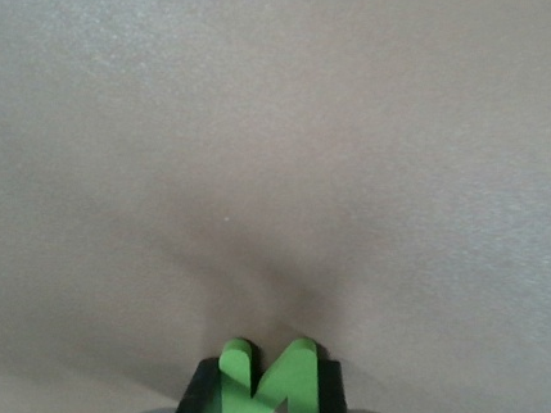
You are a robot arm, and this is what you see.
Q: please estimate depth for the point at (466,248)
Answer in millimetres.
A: About 152 mm.
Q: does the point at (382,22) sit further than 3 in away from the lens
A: Yep.
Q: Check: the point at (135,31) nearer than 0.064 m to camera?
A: Nope.
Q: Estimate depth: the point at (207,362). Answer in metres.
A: About 0.158 m.
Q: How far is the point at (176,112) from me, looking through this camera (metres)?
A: About 0.145 m.
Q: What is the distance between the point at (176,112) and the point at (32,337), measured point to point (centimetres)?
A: About 8.4 cm.
